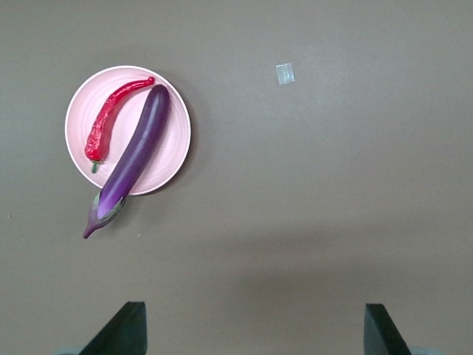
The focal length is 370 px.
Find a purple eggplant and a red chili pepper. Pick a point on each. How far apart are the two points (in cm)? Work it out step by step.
Purple eggplant: pixel (145, 140), depth ~ 54.6 cm
Red chili pepper: pixel (98, 140), depth ~ 56.9 cm
Offset across the image ~ 8.1 cm
Depth offset = 56.9 - 54.6 = 2.3 cm
Distance = sqrt(offset across the image**2 + depth offset**2) = sqrt(8.1**2 + 2.3**2) = 8.4 cm
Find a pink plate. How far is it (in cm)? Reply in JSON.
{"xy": [92, 94], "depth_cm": 57.6}
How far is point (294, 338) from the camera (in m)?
0.597
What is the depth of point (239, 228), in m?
0.590
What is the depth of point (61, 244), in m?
0.607
